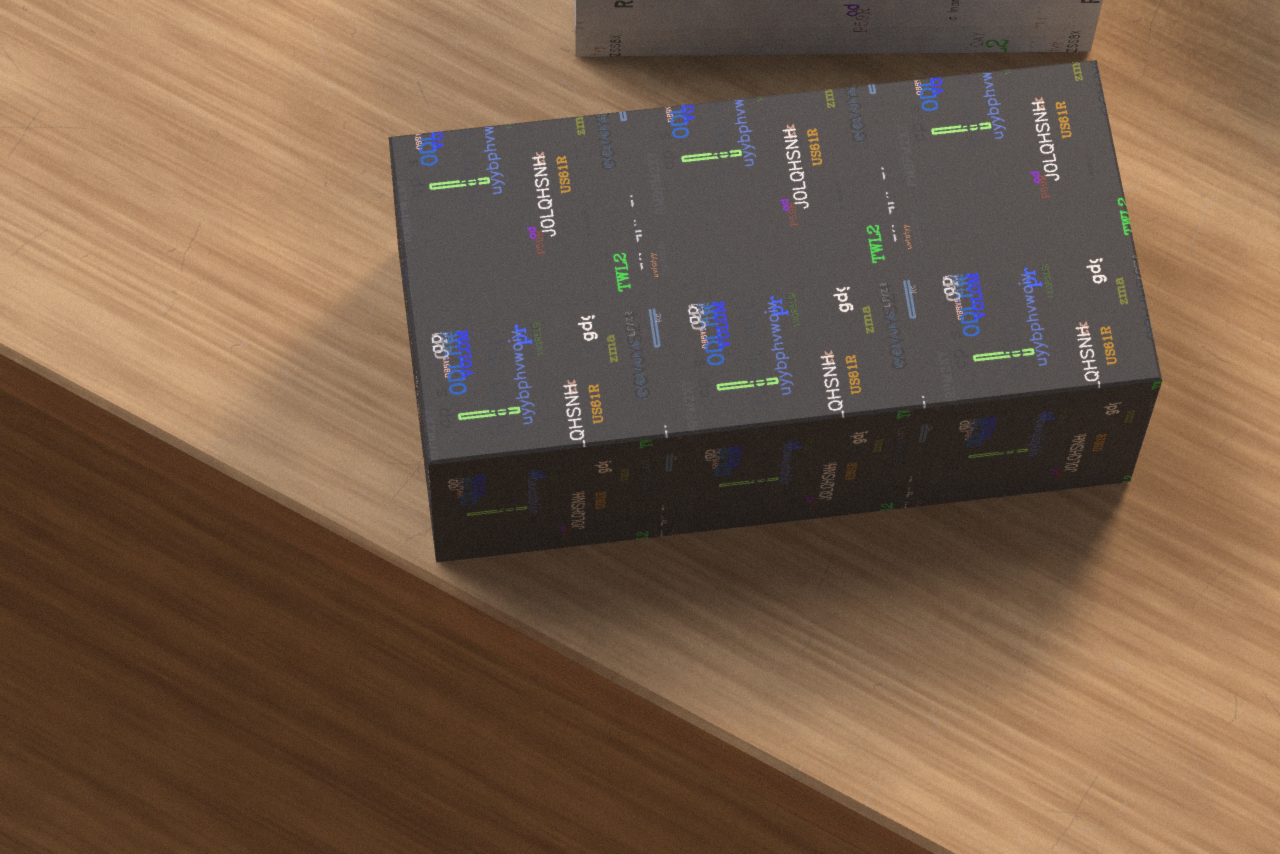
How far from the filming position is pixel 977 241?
1009 mm

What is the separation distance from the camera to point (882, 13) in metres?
1.08

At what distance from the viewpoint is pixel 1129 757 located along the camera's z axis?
1.02 m

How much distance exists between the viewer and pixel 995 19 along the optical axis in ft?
3.57

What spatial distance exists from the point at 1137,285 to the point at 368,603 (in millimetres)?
769

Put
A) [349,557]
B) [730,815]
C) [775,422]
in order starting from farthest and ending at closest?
[730,815] > [349,557] > [775,422]

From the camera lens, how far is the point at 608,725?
5.595 feet

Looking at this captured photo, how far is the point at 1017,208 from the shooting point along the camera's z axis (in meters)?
1.01

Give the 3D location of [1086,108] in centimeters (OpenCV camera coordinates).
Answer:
(11.4, -8.1, 102.5)

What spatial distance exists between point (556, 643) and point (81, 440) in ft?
2.49

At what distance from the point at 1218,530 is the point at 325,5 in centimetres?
28.4

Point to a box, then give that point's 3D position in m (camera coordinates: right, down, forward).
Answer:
(771,309), at (0.033, -0.029, 1.000)

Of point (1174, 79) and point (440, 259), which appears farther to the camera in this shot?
point (1174, 79)

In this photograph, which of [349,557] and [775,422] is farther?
[349,557]

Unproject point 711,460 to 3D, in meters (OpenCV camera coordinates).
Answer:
(0.018, 0.008, 1.002)

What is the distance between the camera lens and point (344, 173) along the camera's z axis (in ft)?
3.56

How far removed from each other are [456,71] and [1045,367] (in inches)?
7.92

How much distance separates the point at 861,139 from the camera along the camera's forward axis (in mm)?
1020
